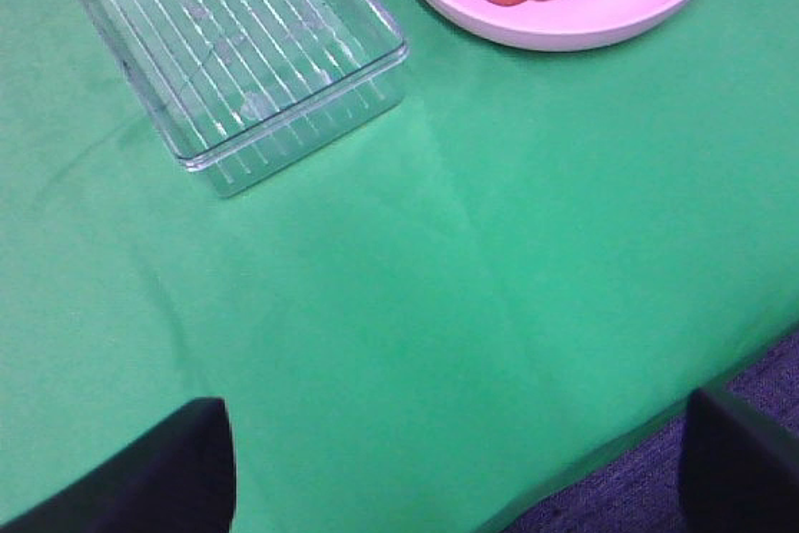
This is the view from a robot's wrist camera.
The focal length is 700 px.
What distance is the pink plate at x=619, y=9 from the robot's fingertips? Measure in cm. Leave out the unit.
37.5
